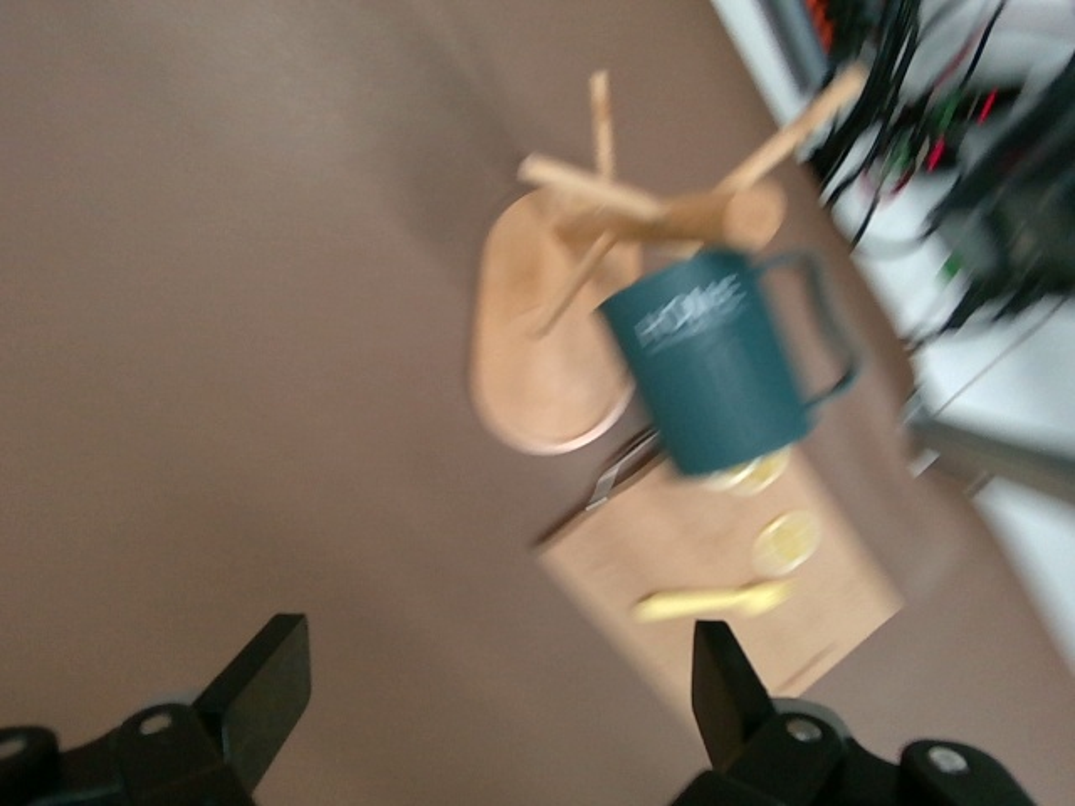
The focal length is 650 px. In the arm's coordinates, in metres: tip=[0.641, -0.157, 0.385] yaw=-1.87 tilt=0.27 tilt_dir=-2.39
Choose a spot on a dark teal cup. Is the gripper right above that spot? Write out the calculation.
Dark teal cup: at (692, 326)
Spot straight below the gripper: (420, 388)
Error right in the image ~ 0.108 m
Error up in the image ~ 0.069 m
Image right, in the arm's axes = (cos(yaw), sin(yaw)) = (cos(-1.87), sin(-1.87)) = (-0.295, -0.956)
Image up, in the arm's axes = (-sin(yaw), cos(yaw)) = (0.956, -0.295)
Move = error right * image right + error up * image up = 0.108 * (-0.295, -0.956) + 0.069 * (0.956, -0.295) = (0.034, -0.124) m
Goal = tip + move = (0.641, -0.157) + (0.034, -0.124) = (0.675, -0.281) m
Distance to move = sqrt(0.034**2 + (-0.124)**2) = 0.129 m
Lined up (within 0.02 m)? 0.129 >= 0.02, so no
